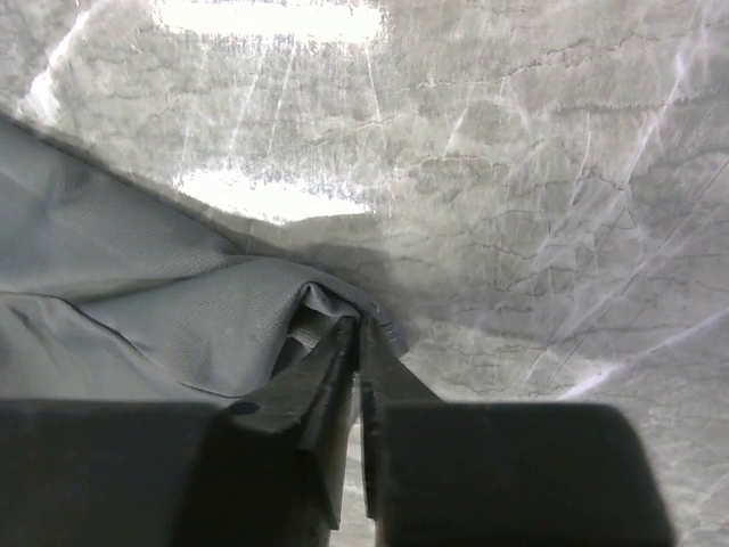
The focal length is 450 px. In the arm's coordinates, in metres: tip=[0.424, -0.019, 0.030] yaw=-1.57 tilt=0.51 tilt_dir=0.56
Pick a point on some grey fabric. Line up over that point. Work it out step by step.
Grey fabric: pixel (130, 302)
Going straight down, the gripper lands at: (369, 307)
Gap right in the picture ≈ -0.102 m
Gap up in the picture ≈ -0.010 m
Picture right, in the arm's axes = (cos(yaw), sin(yaw)) = (cos(-1.57), sin(-1.57)) = (0.001, -1.000)
Picture up, in the arm's axes = (-sin(yaw), cos(yaw)) = (1.000, 0.001)
Move = gap right × picture right + gap up × picture up = -0.102 × (0.001, -1.000) + (-0.010) × (1.000, 0.001) = (-0.010, 0.102) m
Goal = tip + move = (0.424, -0.019) + (-0.010, 0.102) = (0.414, 0.083) m
Distance to move = √((-0.010)² + 0.102²) = 0.102 m
Lined up already (within 0.02 m)? 0.102 ≥ 0.02, so no
